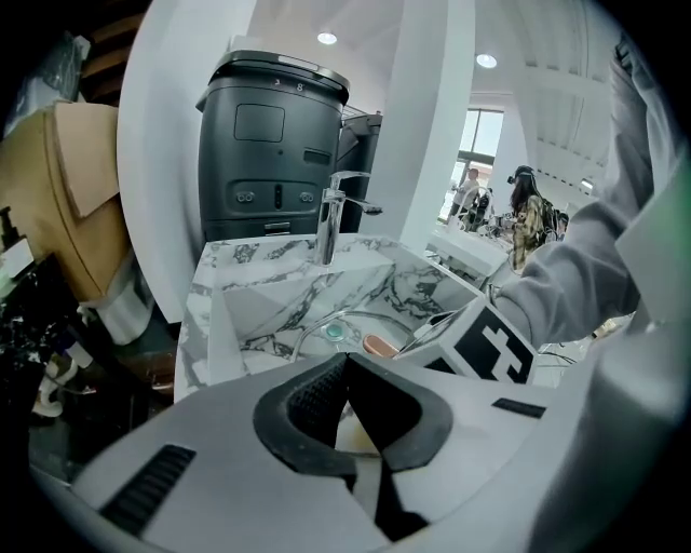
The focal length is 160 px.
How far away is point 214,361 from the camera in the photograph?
0.359 ft

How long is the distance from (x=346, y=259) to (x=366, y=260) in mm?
52

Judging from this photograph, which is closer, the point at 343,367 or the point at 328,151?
the point at 343,367

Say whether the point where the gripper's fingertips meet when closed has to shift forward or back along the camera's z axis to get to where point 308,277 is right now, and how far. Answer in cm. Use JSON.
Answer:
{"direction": "forward", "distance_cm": 18.6}

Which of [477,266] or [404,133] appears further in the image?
[477,266]

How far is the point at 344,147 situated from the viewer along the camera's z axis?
0.86 metres

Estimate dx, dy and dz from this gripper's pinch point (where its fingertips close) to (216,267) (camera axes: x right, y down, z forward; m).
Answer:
(-0.195, -0.065, 0.092)

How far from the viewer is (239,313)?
0.837ft

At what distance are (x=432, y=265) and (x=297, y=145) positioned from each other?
1.979ft

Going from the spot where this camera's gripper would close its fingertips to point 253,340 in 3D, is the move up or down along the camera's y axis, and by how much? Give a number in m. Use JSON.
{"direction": "down", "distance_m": 0.083}

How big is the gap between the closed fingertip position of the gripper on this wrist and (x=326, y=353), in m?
0.23

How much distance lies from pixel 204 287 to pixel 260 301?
4.45 inches

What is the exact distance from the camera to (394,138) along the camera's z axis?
0.49 meters

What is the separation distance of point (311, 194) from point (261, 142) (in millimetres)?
276

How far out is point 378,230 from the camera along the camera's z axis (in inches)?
25.44

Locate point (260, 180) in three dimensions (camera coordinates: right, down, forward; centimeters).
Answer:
(-29.4, -33.2, 49.0)

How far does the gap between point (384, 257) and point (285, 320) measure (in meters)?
0.30

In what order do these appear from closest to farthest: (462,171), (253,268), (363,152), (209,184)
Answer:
(253,268) → (209,184) → (363,152) → (462,171)

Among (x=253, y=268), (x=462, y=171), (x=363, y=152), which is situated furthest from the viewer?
(x=462, y=171)

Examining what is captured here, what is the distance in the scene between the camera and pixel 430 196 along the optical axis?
520 millimetres

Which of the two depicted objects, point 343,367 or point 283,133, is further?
point 283,133

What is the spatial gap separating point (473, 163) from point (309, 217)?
20.065 ft

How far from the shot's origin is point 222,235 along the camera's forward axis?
0.52 m

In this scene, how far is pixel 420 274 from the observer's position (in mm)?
373

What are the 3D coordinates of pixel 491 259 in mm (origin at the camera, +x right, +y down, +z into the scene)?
(645, -68, 568)

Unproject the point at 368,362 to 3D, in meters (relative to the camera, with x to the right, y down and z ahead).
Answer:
(0.015, 0.054, 0.093)

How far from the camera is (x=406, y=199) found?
1.657 ft
